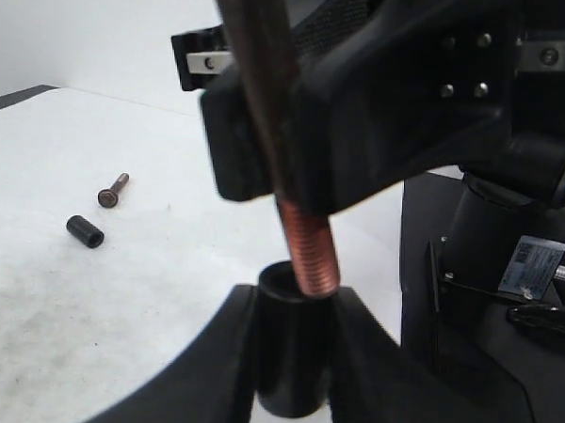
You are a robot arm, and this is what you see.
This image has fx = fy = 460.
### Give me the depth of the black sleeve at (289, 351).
Roughly 10.5 centimetres.

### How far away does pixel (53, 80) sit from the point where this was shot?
Roughly 78.2 centimetres.

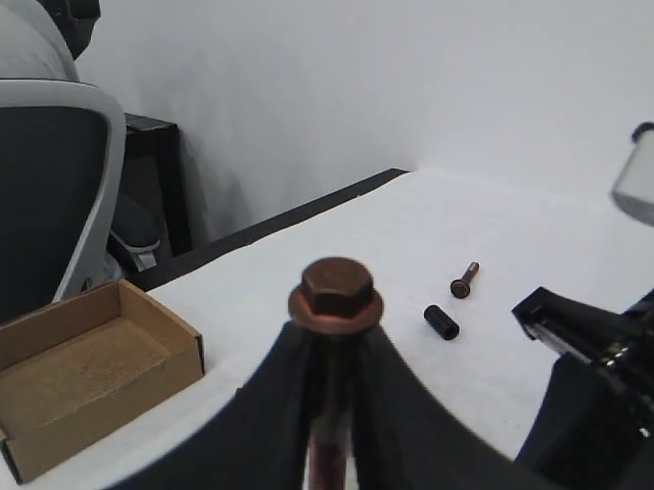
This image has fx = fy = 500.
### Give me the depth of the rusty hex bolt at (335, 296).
Roughly 9.4 centimetres.

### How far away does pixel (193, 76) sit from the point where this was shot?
Roughly 128.9 centimetres.

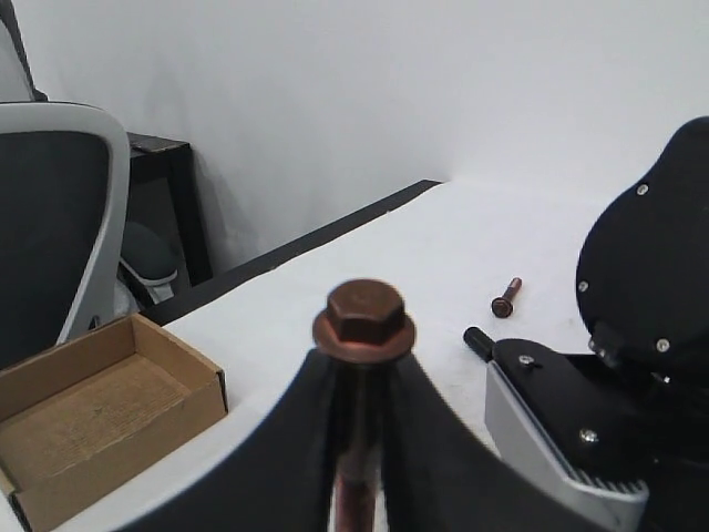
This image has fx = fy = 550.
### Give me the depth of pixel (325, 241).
Roughly 73.7 centimetres.

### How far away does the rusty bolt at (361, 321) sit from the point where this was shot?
Roughly 9.4 centimetres.

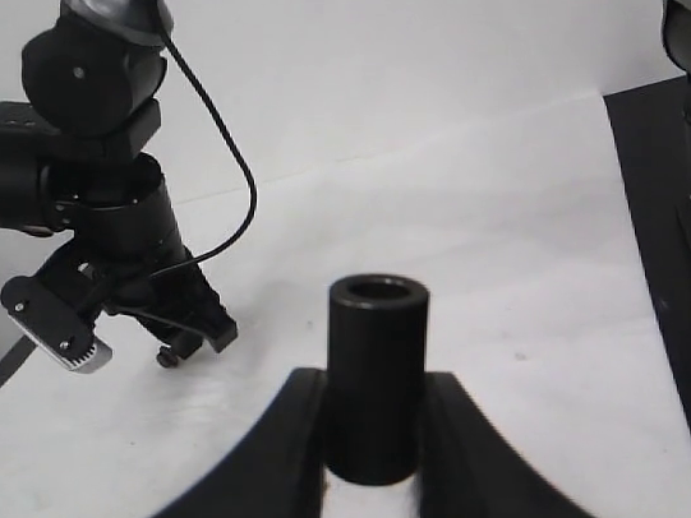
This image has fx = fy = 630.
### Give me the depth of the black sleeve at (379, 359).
Roughly 10.4 centimetres.

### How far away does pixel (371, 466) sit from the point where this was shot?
Roughly 10.8 centimetres.

